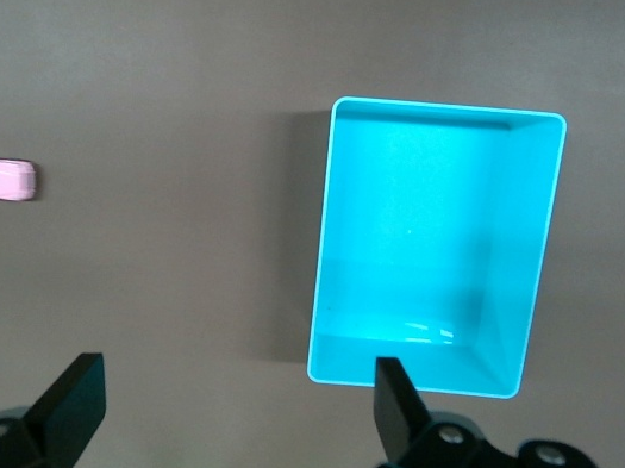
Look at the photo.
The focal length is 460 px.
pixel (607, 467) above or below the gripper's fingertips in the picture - Below
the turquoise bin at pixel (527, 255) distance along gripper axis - 12.7 in
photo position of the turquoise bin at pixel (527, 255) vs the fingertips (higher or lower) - Higher
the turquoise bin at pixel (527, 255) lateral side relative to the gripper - Right
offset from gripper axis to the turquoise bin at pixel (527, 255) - Right: 11.2 in, down: 1.6 in
